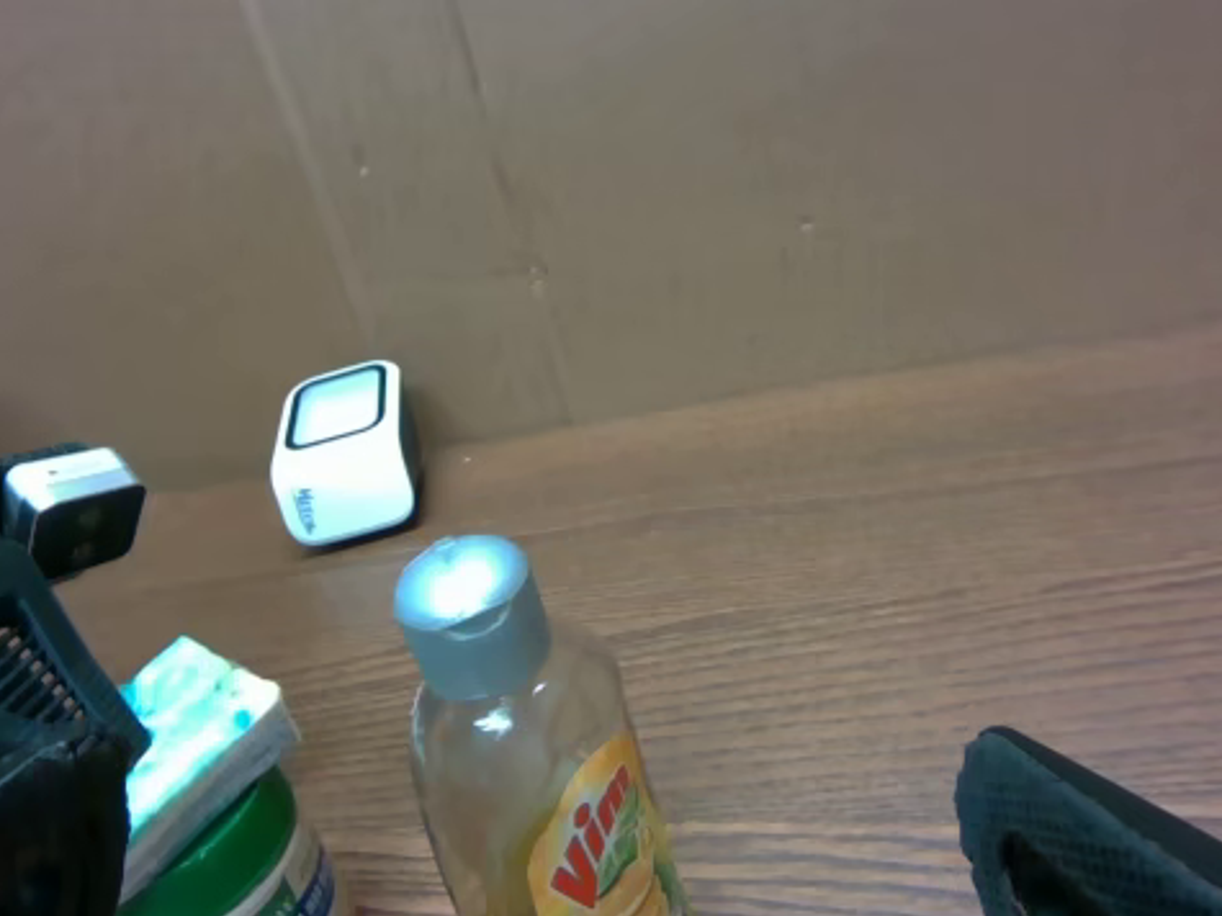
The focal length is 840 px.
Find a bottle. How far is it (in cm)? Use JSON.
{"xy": [531, 783], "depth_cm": 18.6}
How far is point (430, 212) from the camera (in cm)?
59.8
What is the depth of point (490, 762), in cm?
18.6
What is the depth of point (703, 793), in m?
0.312
